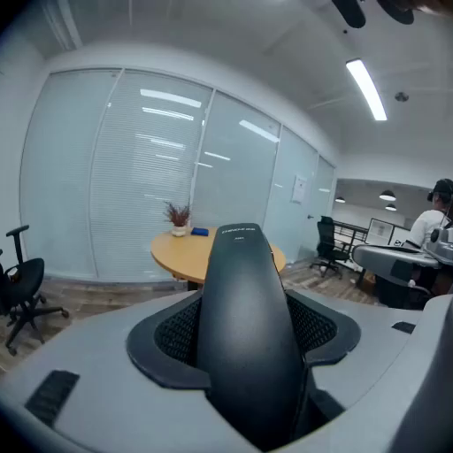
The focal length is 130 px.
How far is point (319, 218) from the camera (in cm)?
278.0
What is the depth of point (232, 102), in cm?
125.3
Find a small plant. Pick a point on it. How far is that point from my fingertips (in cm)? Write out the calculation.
Where the fingertips would meet: at (250, 287), depth ≈ 11.0 cm
Small plant: at (178, 216), depth ≈ 91.6 cm
Ahead = object depth - fingertip depth = 91.6 - 11.0 = 80.6 cm
Right of the fingertips ≈ -46.6 cm
Down from the fingertips ≈ -12.3 cm
Distance = √(ahead² + right² + down²) = √(80.6² + (-46.6)² + (-12.3)²) = 93.9 cm
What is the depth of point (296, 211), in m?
2.287
